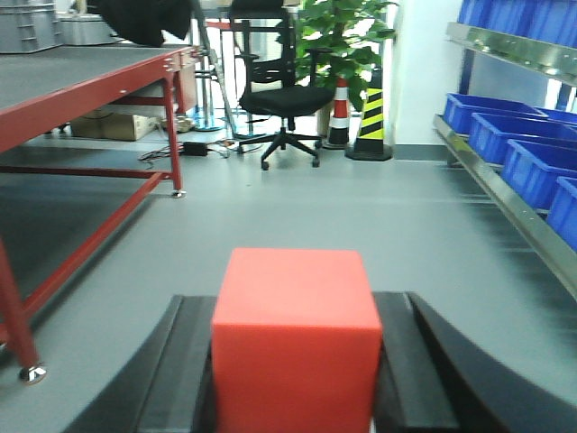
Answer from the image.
Is distance camera to the magnetic block @ (x=297, y=353) smaller than 0.2 m?
yes
Which one is deeper in the image, pixel (x=93, y=346) or pixel (x=283, y=88)?
pixel (x=283, y=88)
How far off is pixel (x=74, y=61) from whoever took this picture? No need to be exact.
approximately 2.1 m
i need the depth for pixel (x=124, y=29)
No need to be exact.
approximately 2.5 m
In this picture, how far from the camera is pixel (x=435, y=300)? No need to be exact.
approximately 1.7 m
what depth is pixel (x=445, y=69) at
No need to be exact.
approximately 2.8 m
Between the magnetic block @ (x=297, y=353) and pixel (x=445, y=69), what's the distance? No need to be exact.
approximately 3.1 m
